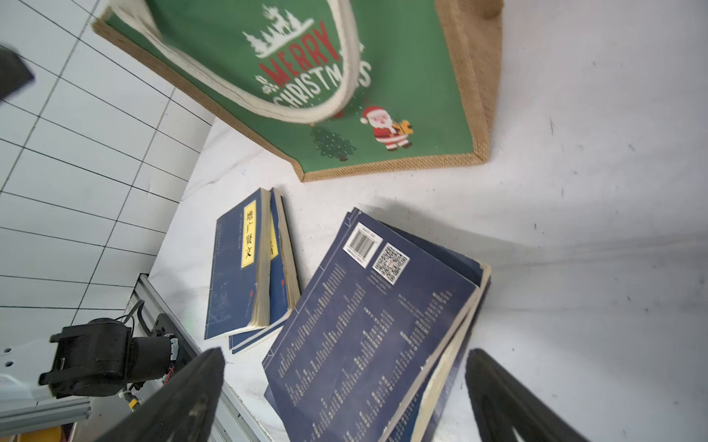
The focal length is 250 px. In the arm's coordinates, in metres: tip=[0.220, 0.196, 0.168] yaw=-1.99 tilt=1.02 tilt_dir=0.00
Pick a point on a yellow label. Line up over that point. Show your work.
Yellow label: at (249, 210)
Going straight down, the gripper lands at: (423, 353)
Offset right in the picture ≈ -0.249 m
Offset up in the picture ≈ 0.175 m
Picture right, in the arm's axes = (cos(yaw), sin(yaw)) = (cos(-1.99), sin(-1.99)) = (-0.407, -0.913)
Picture up, in the arm's axes = (-sin(yaw), cos(yaw)) = (0.913, -0.407)
Move = offset right * picture right + offset up * picture up = -0.249 * (-0.407, -0.913) + 0.175 * (0.913, -0.407) = (0.261, 0.156) m
Goal = tip + move = (0.220, 0.196) + (0.261, 0.156) = (0.481, 0.352) m
Distance to move = sqrt(0.261^2 + 0.156^2) = 0.304 m
Lined up already (within 0.02 m)? 0.304 >= 0.02, so no
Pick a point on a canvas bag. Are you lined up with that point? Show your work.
Canvas bag: at (261, 59)
Going straight down, the gripper lands at: (423, 353)
Offset right in the picture ≈ -0.072 m
Offset up in the picture ≈ 0.201 m
Picture right, in the arm's axes = (cos(yaw), sin(yaw)) = (cos(-1.99), sin(-1.99)) = (-0.407, -0.913)
Picture up, in the arm's axes = (-sin(yaw), cos(yaw)) = (0.913, -0.407)
Move = offset right * picture right + offset up * picture up = -0.072 * (-0.407, -0.913) + 0.201 * (0.913, -0.407) = (0.213, -0.016) m
Goal = tip + move = (0.220, 0.196) + (0.213, -0.016) = (0.433, 0.180) m
Distance to move = sqrt(0.213^2 + (-0.016)^2) = 0.214 m
Lined up (within 0.02 m)? 0.214 >= 0.02, so no
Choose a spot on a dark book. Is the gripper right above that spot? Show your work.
Dark book: at (239, 295)
Going straight down, the gripper lands at: (423, 353)
Offset right in the picture ≈ -0.245 m
Offset up in the picture ≈ 0.058 m
Picture right, in the arm's axes = (cos(yaw), sin(yaw)) = (cos(-1.99), sin(-1.99)) = (-0.407, -0.913)
Picture up, in the arm's axes = (-sin(yaw), cos(yaw)) = (0.913, -0.407)
Move = offset right * picture right + offset up * picture up = -0.245 * (-0.407, -0.913) + 0.058 * (0.913, -0.407) = (0.153, 0.200) m
Goal = tip + move = (0.220, 0.196) + (0.153, 0.200) = (0.373, 0.396) m
Distance to move = sqrt(0.153^2 + 0.200^2) = 0.252 m
Lined up (within 0.02 m)? 0.252 >= 0.02, so no
